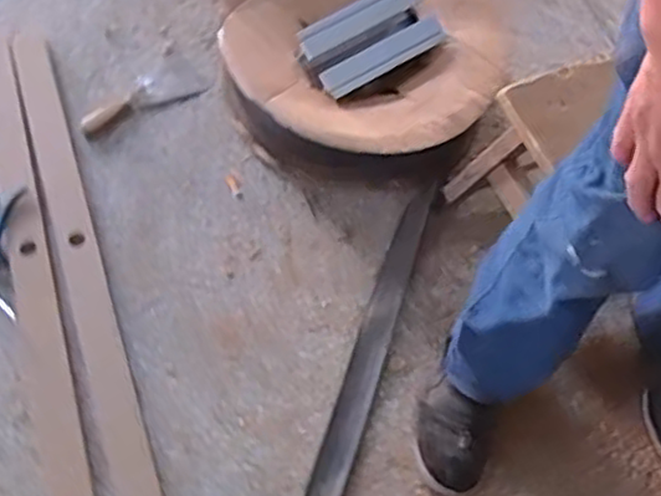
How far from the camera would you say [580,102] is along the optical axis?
86.4cm

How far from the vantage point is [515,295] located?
0.72 metres

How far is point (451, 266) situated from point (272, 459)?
376 millimetres

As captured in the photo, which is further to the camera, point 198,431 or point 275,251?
point 275,251

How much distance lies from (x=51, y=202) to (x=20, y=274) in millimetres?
118

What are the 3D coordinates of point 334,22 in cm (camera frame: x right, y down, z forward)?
(0.4, -31.5, 106.8)

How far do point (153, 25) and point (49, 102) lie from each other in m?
0.22

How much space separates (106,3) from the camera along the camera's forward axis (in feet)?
4.07

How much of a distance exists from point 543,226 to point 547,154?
0.22 meters

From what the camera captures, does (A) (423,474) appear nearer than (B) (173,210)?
Yes

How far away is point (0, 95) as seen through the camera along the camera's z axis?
3.710 ft

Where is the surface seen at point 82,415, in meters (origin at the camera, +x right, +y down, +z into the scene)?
(-0.317, 0.214, 0.929)

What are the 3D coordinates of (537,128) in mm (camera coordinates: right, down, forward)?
(229, -132, 857)

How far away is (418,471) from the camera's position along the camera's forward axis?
0.95m

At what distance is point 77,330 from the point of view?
970 millimetres

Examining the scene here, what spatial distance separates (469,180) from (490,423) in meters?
0.32

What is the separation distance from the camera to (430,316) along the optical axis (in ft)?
3.41

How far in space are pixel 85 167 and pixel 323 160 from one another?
0.35 m

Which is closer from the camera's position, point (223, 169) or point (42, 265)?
point (42, 265)

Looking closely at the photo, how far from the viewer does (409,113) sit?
3.431ft

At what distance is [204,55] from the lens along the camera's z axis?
1.21 metres
